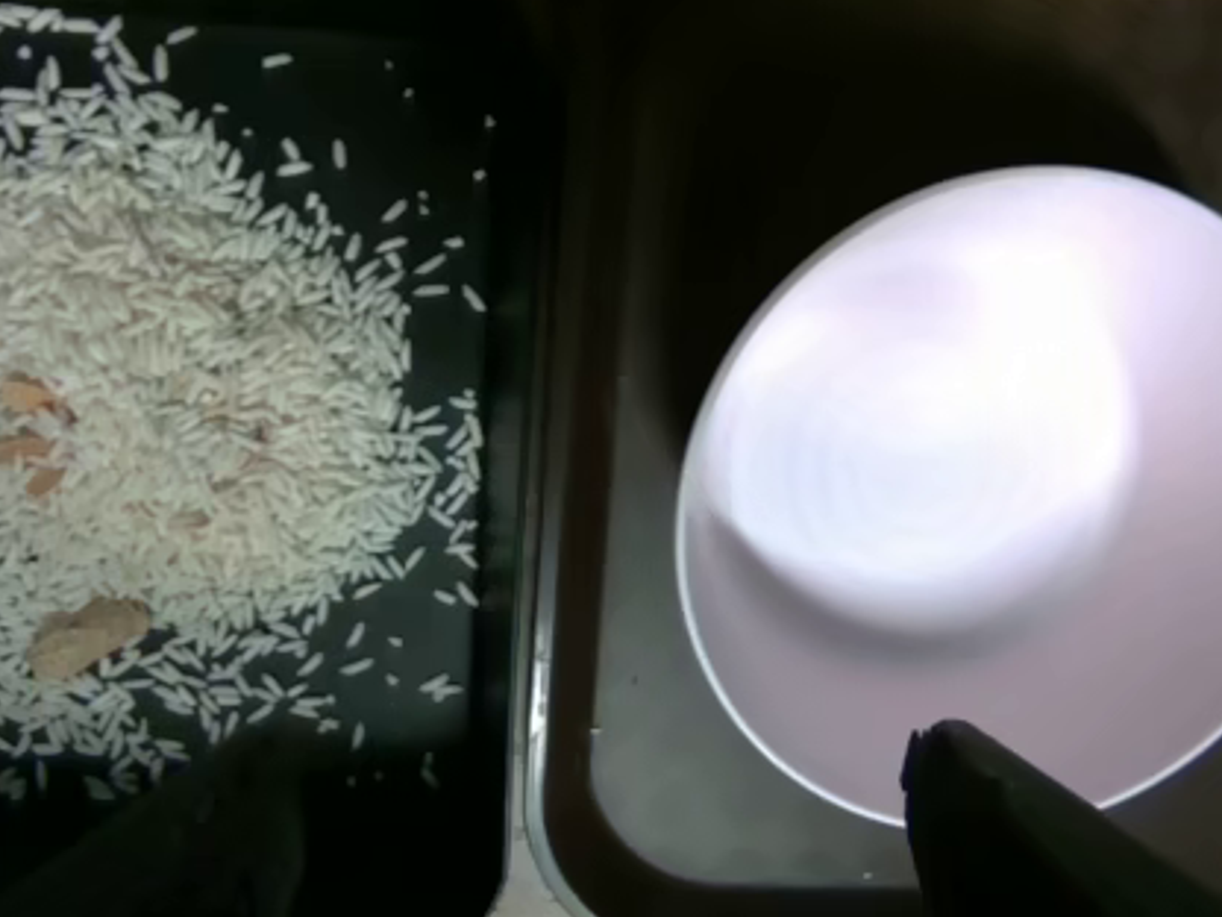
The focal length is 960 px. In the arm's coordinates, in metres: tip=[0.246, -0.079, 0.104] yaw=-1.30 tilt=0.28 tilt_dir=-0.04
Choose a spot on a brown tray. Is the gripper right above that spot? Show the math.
Brown tray: at (829, 66)
Where the gripper would land: (550, 510)
Offset right in the image ≈ 0.056 m
Offset up in the image ≈ 0.088 m
Image right, in the arm's axes = (cos(yaw), sin(yaw)) = (cos(-1.30), sin(-1.30)) = (0.267, -0.964)
Image up, in the arm's axes = (-sin(yaw), cos(yaw)) = (0.964, 0.267)
Move = offset right × image right + offset up × image up = 0.056 × (0.267, -0.964) + 0.088 × (0.964, 0.267) = (0.100, -0.030) m
New position = tip + move = (0.246, -0.079) + (0.100, -0.030) = (0.346, -0.109) m
Length of the move = √(0.100² + (-0.030)²) = 0.104 m
Lined up (within 0.02 m)? 0.104 ≥ 0.02, so no
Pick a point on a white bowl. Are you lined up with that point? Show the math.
White bowl: at (1011, 509)
Where the gripper would land: (550, 510)
Offset right in the image ≈ 0.103 m
Offset up in the image ≈ -0.004 m
Image right, in the arm's axes = (cos(yaw), sin(yaw)) = (cos(-1.30), sin(-1.30)) = (0.267, -0.964)
Image up, in the arm's axes = (-sin(yaw), cos(yaw)) = (0.964, 0.267)
Move = offset right × image right + offset up × image up = 0.103 × (0.267, -0.964) + (-0.004) × (0.964, 0.267) = (0.024, -0.100) m
New position = tip + move = (0.246, -0.079) + (0.024, -0.100) = (0.270, -0.179) m
Length of the move = √(0.024² + (-0.100)²) = 0.103 m
Lined up (within 0.02 m)? 0.103 ≥ 0.02, so no
